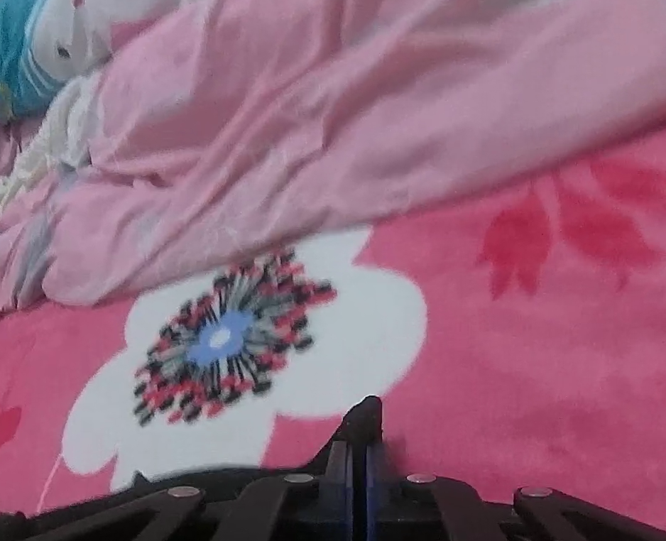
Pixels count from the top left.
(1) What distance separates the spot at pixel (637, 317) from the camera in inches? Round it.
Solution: 7
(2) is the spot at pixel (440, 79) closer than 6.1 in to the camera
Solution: No.
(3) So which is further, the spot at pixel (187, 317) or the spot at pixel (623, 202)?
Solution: spot at pixel (187, 317)
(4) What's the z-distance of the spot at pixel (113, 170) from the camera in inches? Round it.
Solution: 19
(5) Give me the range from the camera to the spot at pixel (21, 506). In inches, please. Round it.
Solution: 11
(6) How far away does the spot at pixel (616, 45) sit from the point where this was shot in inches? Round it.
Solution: 11
